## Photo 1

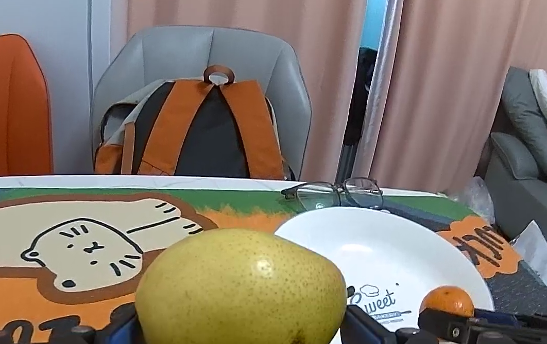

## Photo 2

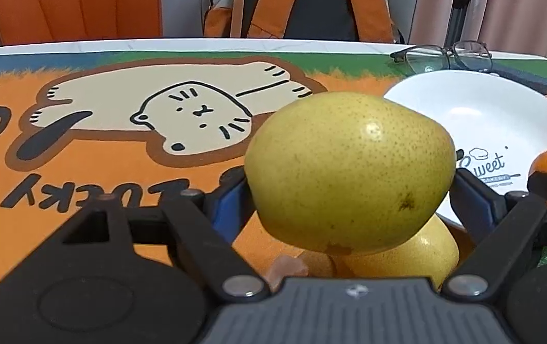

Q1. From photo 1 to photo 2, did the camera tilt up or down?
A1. down

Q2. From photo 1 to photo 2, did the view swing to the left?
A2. yes

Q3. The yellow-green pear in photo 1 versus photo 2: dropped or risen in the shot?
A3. dropped

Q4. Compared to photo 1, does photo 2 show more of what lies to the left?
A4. yes

